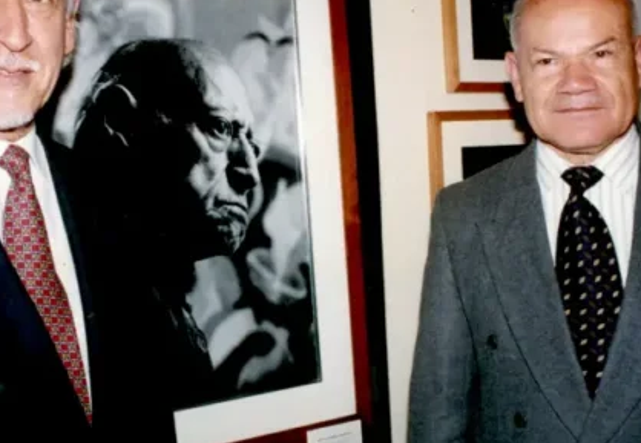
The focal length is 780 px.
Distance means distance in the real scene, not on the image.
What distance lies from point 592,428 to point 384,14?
0.92m

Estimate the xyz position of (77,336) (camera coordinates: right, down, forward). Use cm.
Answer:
(-37, 17, 114)

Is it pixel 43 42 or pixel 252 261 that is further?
pixel 252 261

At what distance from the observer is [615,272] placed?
4.81 ft

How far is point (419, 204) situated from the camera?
176cm

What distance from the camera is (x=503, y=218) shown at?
1.52m

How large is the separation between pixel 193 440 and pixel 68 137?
1.98 feet

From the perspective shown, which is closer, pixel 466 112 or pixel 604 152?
pixel 604 152

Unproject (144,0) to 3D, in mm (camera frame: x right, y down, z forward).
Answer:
(-318, -400, 1382)

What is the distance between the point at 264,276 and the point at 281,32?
48 centimetres

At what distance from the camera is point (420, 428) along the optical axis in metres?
1.49

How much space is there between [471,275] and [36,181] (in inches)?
32.0

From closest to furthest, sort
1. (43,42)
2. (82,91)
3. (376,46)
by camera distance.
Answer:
(43,42) → (82,91) → (376,46)

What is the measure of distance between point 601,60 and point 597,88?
0.06m

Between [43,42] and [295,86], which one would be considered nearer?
[43,42]

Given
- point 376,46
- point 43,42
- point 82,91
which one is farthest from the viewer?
point 376,46

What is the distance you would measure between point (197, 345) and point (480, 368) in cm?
53

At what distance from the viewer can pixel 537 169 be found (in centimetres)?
157

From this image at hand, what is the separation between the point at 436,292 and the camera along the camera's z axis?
1.52m

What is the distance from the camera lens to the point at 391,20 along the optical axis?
5.59 ft

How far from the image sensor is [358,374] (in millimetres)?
1646

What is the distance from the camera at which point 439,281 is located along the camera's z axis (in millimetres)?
1526

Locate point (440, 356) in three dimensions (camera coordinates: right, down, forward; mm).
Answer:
(222, 253, 1485)
